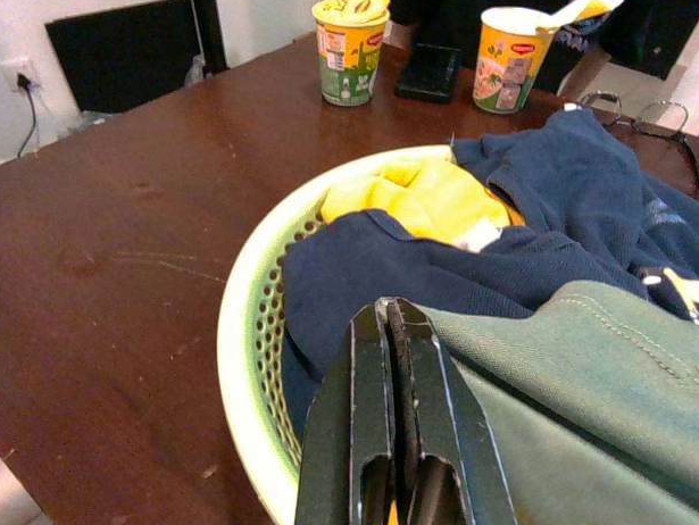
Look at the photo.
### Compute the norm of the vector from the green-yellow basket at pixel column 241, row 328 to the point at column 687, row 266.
About 24.1 cm

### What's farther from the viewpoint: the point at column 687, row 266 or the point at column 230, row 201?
The point at column 230, row 201

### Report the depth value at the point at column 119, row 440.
About 29.6 cm

